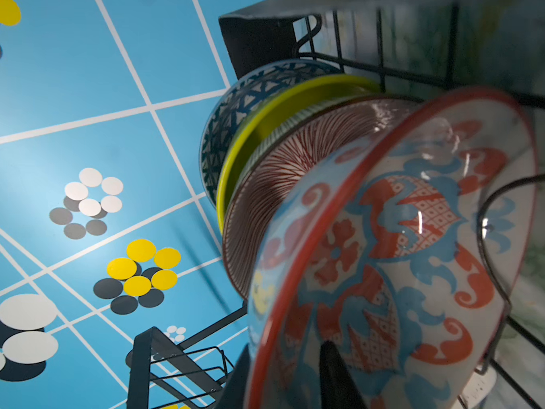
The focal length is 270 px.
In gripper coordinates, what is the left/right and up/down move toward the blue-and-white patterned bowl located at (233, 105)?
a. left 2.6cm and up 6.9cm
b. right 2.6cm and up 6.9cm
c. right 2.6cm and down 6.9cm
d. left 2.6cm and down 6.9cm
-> a. left 2.6cm and up 6.9cm
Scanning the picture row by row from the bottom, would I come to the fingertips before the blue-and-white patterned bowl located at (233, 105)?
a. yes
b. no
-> a. yes
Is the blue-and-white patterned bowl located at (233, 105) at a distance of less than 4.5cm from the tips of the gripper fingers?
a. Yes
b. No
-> b. No
